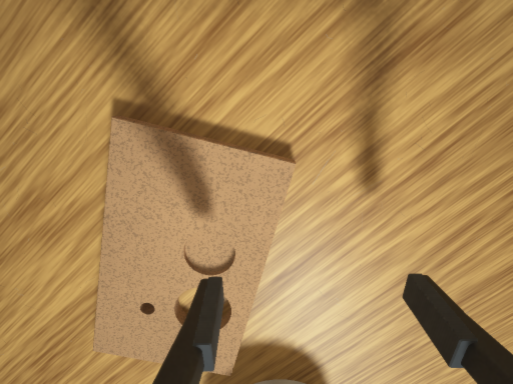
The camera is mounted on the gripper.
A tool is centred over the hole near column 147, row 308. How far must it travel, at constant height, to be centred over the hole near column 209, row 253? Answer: approximately 6.1 cm
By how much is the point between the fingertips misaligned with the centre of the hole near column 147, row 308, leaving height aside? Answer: approximately 11.0 cm
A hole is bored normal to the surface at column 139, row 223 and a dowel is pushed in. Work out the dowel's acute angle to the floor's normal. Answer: approximately 0 degrees
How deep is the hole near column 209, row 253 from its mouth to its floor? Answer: approximately 0.4 cm
